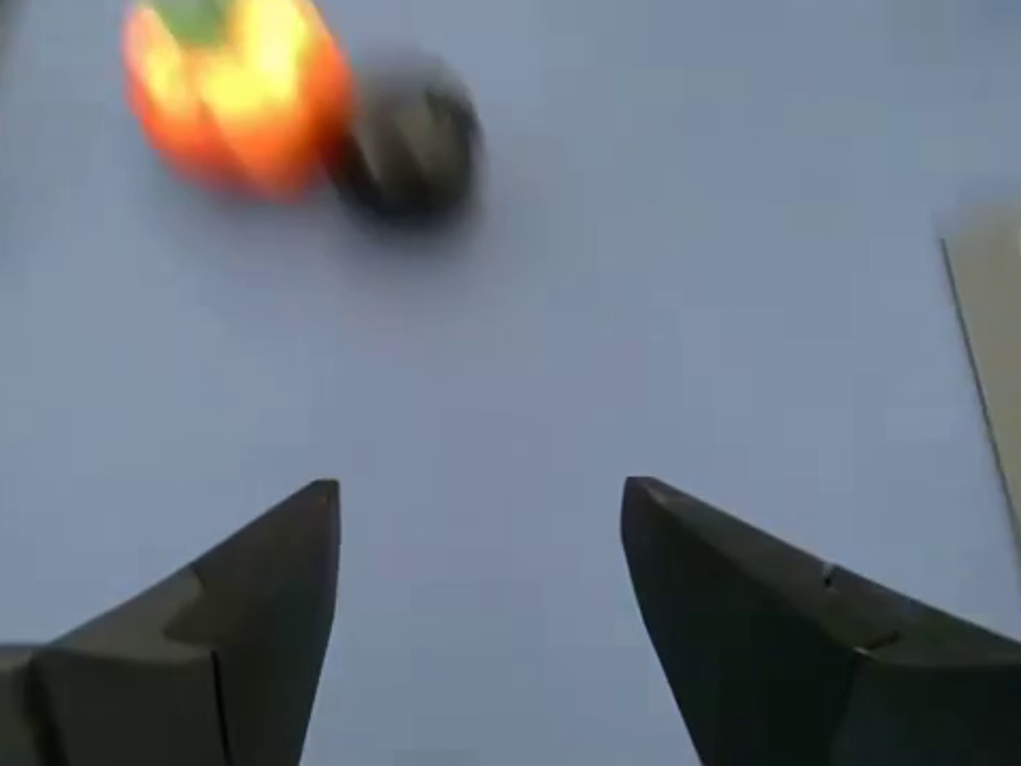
how wide would u say the small dark ball is
(A) 2.5 centimetres (B) 1.3 centimetres (C) 4.7 centimetres (D) 9.1 centimetres
(C) 4.7 centimetres
camera to the small dark ball distance pls
(A) 33.5 centimetres (B) 47.2 centimetres (C) 23.8 centimetres
(C) 23.8 centimetres
